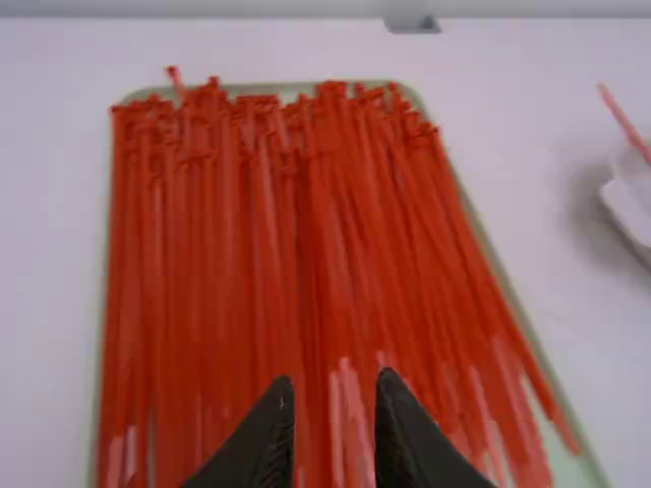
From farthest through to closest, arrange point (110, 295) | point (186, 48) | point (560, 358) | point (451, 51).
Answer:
1. point (451, 51)
2. point (186, 48)
3. point (560, 358)
4. point (110, 295)

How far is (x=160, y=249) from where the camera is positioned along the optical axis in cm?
25.2

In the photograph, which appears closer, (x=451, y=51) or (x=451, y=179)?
(x=451, y=179)

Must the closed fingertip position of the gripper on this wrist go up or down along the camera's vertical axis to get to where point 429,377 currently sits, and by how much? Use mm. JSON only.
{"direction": "down", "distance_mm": 43}

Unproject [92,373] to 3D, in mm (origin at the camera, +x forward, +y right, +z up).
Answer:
(214, -132, -68)

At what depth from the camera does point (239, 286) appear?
0.813ft

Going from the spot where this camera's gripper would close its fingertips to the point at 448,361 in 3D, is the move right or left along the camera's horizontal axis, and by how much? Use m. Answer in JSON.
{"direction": "right", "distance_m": 0.069}

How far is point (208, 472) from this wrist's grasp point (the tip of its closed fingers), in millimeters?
44

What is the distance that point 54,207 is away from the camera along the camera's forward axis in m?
0.266

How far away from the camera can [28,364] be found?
21.4cm

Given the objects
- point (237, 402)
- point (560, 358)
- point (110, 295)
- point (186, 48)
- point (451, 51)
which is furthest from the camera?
point (451, 51)

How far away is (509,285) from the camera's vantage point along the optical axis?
0.935ft

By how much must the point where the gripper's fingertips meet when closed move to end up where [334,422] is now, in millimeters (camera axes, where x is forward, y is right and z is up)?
(121, -1, -61)

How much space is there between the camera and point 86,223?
10.34 inches

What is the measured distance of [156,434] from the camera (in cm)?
20.1

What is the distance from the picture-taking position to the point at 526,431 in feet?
0.756

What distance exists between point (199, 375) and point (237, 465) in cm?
16.8

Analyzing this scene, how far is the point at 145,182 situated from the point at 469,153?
0.267 metres

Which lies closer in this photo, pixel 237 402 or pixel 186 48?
pixel 237 402

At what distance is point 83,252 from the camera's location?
25.1 centimetres

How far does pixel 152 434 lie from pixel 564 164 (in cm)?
38.7

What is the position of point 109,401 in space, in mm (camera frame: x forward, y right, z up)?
(206, -118, -80)

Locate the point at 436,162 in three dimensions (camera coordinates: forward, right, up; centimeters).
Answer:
(32.8, 8.5, 7.1)

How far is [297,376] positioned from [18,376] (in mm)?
148

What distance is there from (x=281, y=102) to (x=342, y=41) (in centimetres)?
13.2

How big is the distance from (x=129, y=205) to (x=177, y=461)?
0.163 metres

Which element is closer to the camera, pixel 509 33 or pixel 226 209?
pixel 226 209
